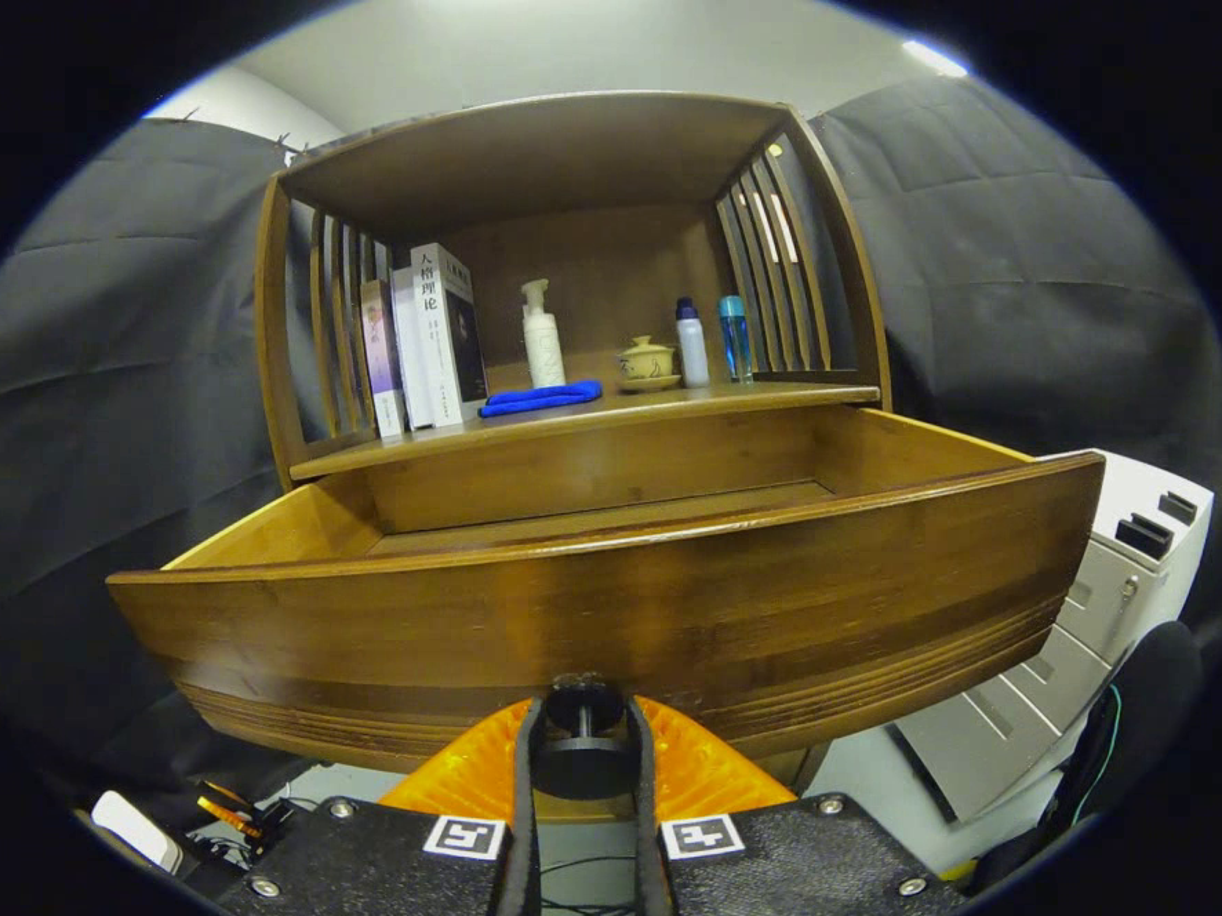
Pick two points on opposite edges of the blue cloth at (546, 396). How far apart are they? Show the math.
Physical size ≈ 14.7 cm
Edges: (482, 407), (602, 388)
Size in pixels = √((602 - 482)² + (407 - 388)²) = 121 px
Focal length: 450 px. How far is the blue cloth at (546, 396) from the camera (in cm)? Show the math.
Depth = focal length × physical size / size in pixels = 450 × 14.7 / 121 = 54.7 cm
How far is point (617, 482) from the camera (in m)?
0.445
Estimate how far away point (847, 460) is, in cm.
35.8
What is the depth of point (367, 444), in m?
0.413
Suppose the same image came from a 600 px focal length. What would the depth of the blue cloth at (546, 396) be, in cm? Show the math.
Depth = focal length × physical size / size in pixels = 600 × 14.7 / 121 = 72.9 cm
